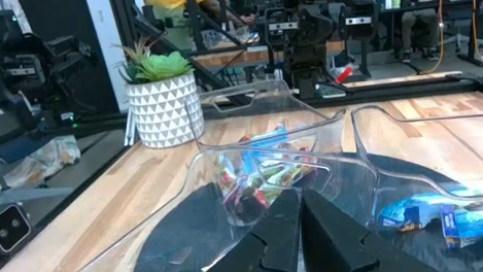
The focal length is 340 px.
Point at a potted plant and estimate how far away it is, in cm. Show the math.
Pixel: (162, 88)
Endpoints: (153, 54), (174, 146)
Apparent span = √((174 − 153)² + (146 − 54)²) = 94 px
Physical span ≈ 17.1 cm
Distance = focal length × physical span ÷ apparent span = 340 × 17.1 ÷ 94 = 61.9 cm
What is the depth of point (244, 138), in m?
0.630
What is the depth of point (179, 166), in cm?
55.7
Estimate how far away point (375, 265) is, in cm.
6.2
